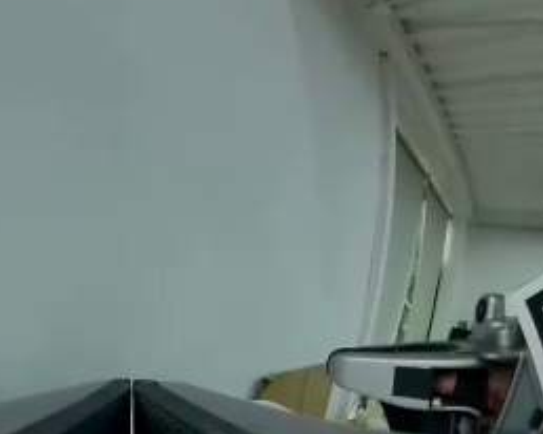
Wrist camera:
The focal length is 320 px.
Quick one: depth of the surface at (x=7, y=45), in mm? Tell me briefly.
Somewhere near 393 millimetres.
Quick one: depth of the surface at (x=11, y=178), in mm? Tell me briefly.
Somewhere near 412 millimetres.
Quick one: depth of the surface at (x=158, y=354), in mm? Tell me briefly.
Somewhere near 676 millimetres.
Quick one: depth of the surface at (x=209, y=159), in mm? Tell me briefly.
Somewhere near 790 millimetres.
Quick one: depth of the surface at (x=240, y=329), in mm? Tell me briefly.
Somewhere near 906 millimetres.
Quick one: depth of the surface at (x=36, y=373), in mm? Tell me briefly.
Somewhere near 442 millimetres.
